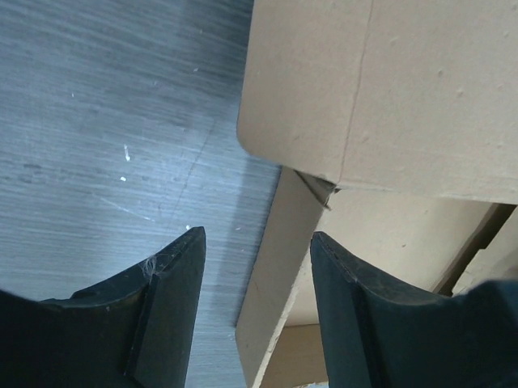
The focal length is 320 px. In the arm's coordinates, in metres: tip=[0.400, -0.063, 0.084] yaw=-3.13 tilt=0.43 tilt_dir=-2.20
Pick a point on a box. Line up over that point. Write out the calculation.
Box: pixel (389, 94)
Spot straight below the gripper: (227, 167)
Error right in the image ≈ 0.077 m
Error up in the image ≈ 0.054 m
Image right, in the arm's axes = (cos(yaw), sin(yaw)) = (cos(-3.13), sin(-3.13)) = (-1.000, -0.012)
Image up, in the arm's axes = (-sin(yaw), cos(yaw)) = (0.012, -1.000)
Move = error right · image right + error up · image up = 0.077 · (-1.000, -0.012) + 0.054 · (0.012, -1.000) = (-0.076, -0.055) m
Target = tip + move = (0.400, -0.063) + (-0.076, -0.055) = (0.324, -0.118) m
Length of the move = √((-0.076)² + (-0.055)²) = 0.094 m
Lined up before the move (within 0.02 m)? 0.094 ≥ 0.02, so no
